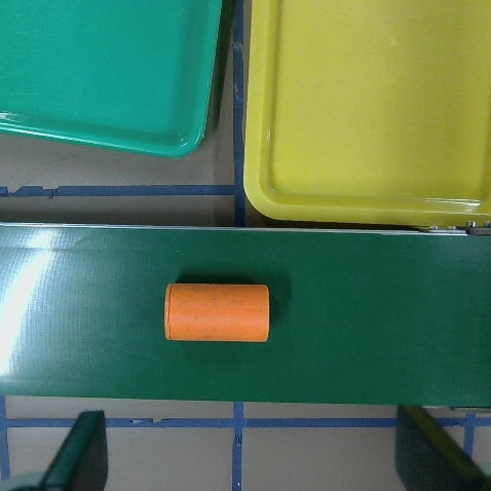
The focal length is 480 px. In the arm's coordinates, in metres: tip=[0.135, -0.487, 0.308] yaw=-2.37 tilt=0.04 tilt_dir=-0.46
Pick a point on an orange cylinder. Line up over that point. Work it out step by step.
Orange cylinder: pixel (202, 312)
Where the gripper would land: (233, 302)
Gap right in the picture: about -0.023 m
Gap up in the picture: about -0.007 m
Picture right, in the arm's axes = (cos(yaw), sin(yaw)) = (cos(-2.37), sin(-2.37)) = (-0.717, -0.697)
Picture up, in the arm's axes = (-sin(yaw), cos(yaw)) = (0.697, -0.717)
Move = gap right * picture right + gap up * picture up = -0.023 * (-0.717, -0.697) + (-0.007) * (0.697, -0.717) = (0.012, 0.021) m
Target = tip + move = (0.135, -0.487) + (0.012, 0.021) = (0.147, -0.466) m
Distance to move = sqrt(0.012^2 + 0.021^2) = 0.024 m
Lined up before moving (within 0.02 m)? 0.024 >= 0.02, so no
